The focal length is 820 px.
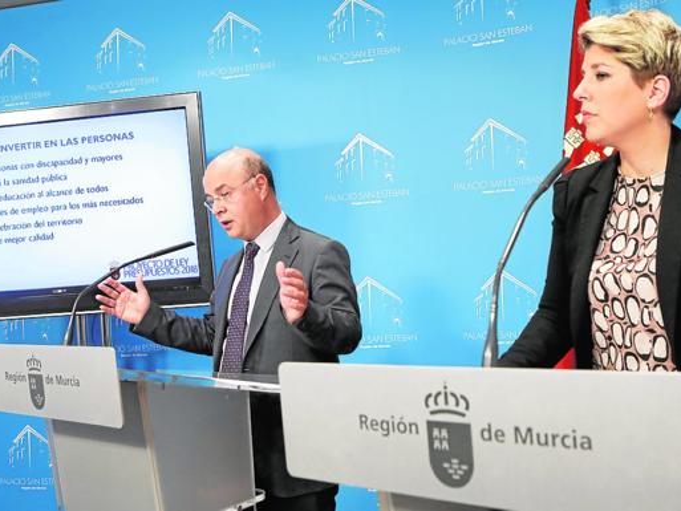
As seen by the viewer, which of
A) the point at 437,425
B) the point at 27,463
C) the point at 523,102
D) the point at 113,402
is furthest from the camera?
the point at 27,463

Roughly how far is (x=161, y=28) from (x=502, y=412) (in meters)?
3.32

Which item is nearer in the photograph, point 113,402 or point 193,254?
point 113,402

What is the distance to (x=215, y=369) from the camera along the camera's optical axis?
2.45m

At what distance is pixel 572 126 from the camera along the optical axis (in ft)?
9.74

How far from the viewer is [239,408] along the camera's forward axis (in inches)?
72.1

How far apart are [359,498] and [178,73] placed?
210 cm

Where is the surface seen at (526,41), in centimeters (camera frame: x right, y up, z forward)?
(76, 87, 333)

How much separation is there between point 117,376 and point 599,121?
1.09 m

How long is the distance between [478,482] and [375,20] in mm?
2864

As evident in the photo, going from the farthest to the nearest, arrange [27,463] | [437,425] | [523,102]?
[27,463]
[523,102]
[437,425]

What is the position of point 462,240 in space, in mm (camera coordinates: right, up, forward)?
(514, 62, 3447)

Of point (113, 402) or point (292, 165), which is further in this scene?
point (292, 165)

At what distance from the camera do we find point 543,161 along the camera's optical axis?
3.32m

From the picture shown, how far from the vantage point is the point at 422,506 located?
110cm

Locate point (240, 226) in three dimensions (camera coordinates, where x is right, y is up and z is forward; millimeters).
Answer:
(-318, 93, 2605)

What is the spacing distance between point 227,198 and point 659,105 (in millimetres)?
1451

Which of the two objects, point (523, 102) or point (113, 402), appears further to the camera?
point (523, 102)

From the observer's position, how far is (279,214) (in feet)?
8.81

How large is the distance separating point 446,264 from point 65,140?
172 cm

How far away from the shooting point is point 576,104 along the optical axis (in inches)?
116

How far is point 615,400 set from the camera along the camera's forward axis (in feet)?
2.82

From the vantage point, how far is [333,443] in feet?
3.63
